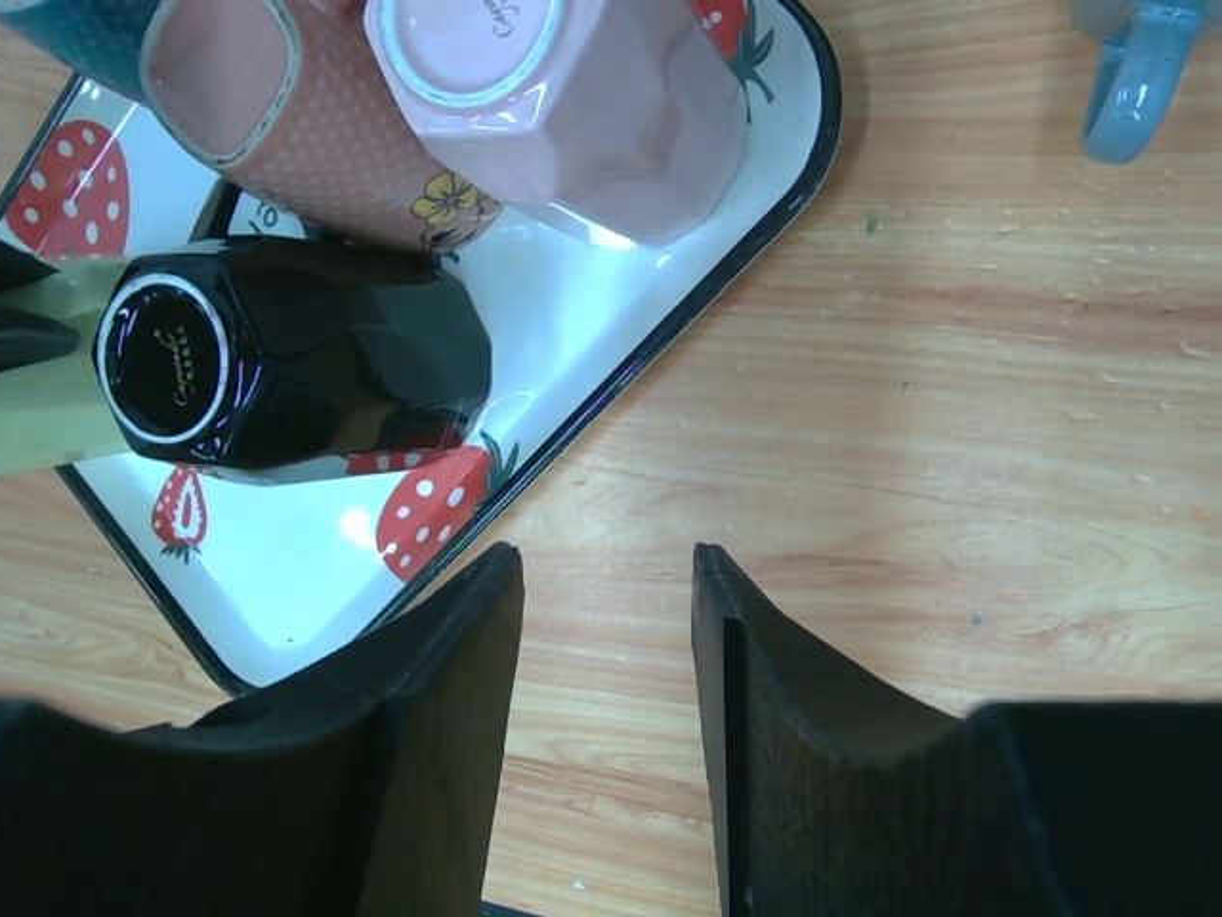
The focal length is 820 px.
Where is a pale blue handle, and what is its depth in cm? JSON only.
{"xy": [1144, 77], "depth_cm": 18.4}
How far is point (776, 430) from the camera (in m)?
0.288
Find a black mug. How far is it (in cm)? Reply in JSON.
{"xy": [296, 356], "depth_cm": 23.0}
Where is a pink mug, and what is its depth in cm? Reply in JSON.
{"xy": [569, 88], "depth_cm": 18.3}
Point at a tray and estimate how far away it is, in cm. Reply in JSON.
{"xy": [342, 570], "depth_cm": 34.9}
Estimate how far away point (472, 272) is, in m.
0.315
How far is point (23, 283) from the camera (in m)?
0.262
